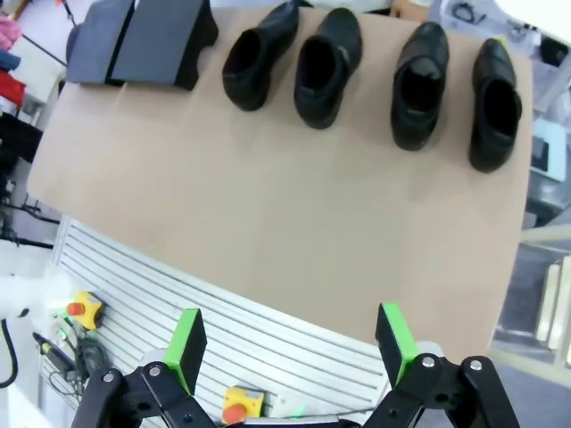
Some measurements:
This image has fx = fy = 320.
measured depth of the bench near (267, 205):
0.540 m
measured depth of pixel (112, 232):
0.624 m
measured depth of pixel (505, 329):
1.114 m
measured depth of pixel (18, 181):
2.203 m
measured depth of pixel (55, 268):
0.835 m
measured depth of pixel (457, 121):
0.475 m
